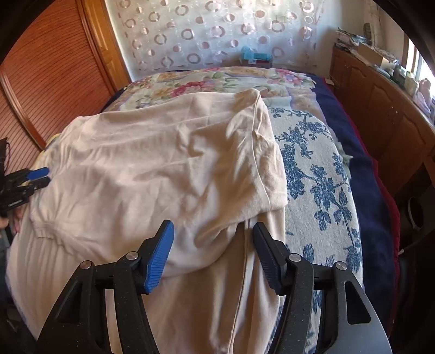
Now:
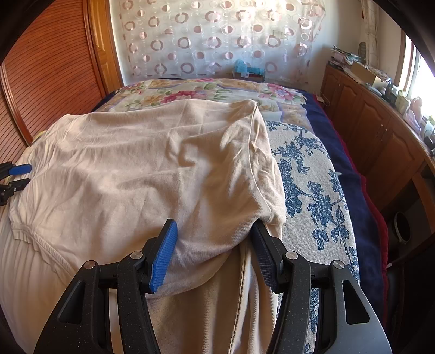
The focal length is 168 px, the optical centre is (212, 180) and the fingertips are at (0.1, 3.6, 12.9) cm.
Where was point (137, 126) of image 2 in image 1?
[148, 121]
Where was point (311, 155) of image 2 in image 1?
[315, 140]
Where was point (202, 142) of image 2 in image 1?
[209, 133]
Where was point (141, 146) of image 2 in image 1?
[153, 140]
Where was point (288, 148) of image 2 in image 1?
[292, 134]
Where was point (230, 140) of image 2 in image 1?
[235, 129]
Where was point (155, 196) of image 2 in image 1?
[168, 185]
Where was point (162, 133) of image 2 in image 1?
[172, 127]
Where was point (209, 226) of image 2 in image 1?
[217, 208]
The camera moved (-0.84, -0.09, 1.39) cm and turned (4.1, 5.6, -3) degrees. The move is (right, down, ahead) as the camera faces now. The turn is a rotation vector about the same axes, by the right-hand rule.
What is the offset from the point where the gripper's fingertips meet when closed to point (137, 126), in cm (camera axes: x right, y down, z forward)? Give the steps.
In image 1: (148, 121)
Lens distortion: too large to triangulate
Estimated depth: about 21.0 cm
Right of the camera: about -10.6 cm
Down from the camera: about -7.6 cm
Offset = (right, down, depth) - fingertips = (-10.6, -7.6, 21.0) - (0.1, 3.6, 12.9) = (-10.7, -11.2, 8.1) cm
Between the fingers? no
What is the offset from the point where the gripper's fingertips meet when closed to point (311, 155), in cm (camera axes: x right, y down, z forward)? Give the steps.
In image 1: (315, 140)
Lens distortion: too large to triangulate
Estimated depth: about 17.7 cm
Right of the camera: about 12.0 cm
Down from the camera: about -3.0 cm
Offset = (right, down, depth) - fingertips = (12.0, -3.0, 17.7) - (0.1, 3.6, 12.9) = (11.9, -6.6, 4.8) cm
Between the fingers? no
